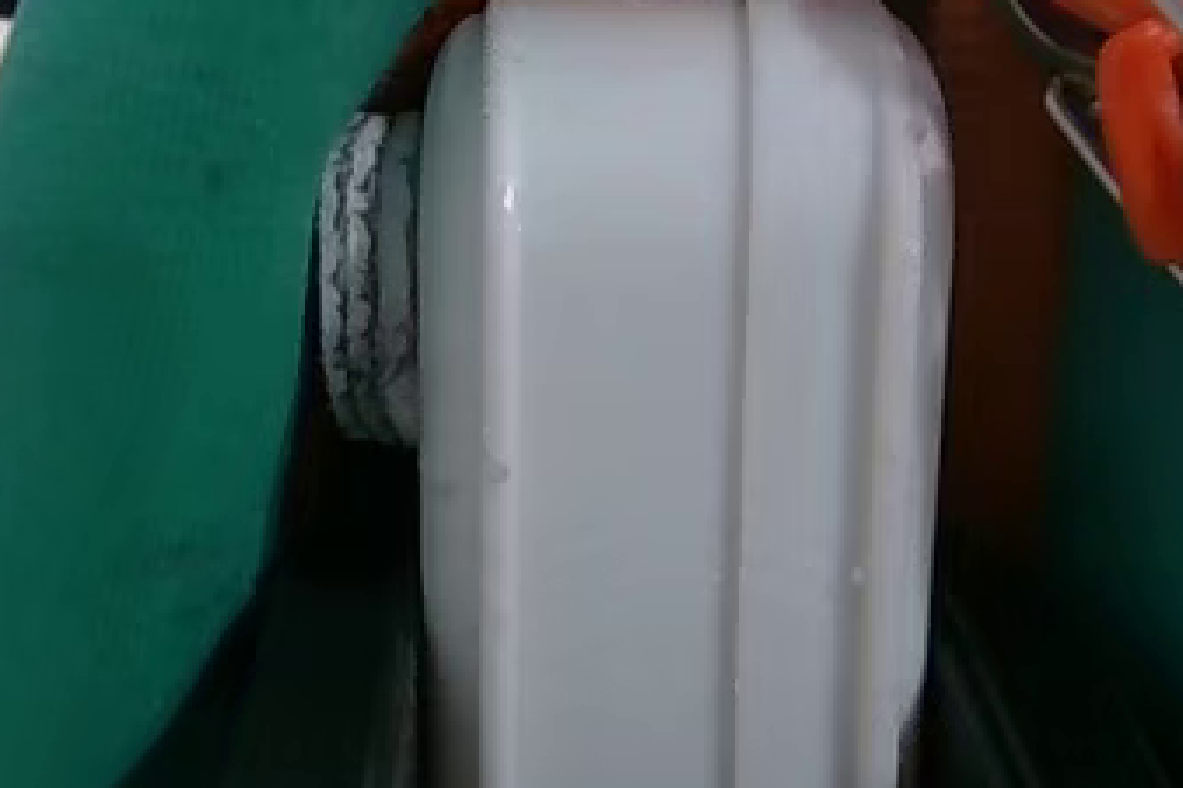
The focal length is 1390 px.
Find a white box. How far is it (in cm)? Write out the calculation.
Location: (677, 670)
Edge pixels: (428, 639), (925, 639)
Apparent size = 925 - 428 = 497 px
Physical size ≈ 2.6 cm
Distance from the camera = focal length × physical size / apparent size = 1390 × 2.6 / 497 = 7.3 cm
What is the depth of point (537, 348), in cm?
7.0
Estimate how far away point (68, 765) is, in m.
0.073
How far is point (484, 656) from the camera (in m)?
0.071
